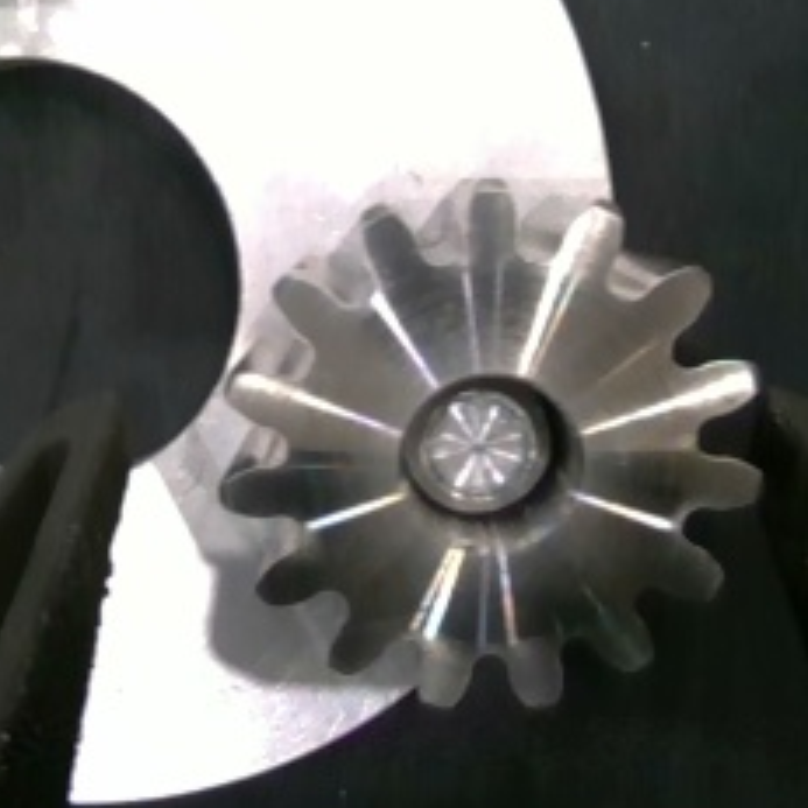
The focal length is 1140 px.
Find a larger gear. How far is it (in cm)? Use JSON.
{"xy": [477, 459], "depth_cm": 10.6}
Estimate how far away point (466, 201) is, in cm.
10.3
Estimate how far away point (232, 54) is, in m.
0.13
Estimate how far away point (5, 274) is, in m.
0.14
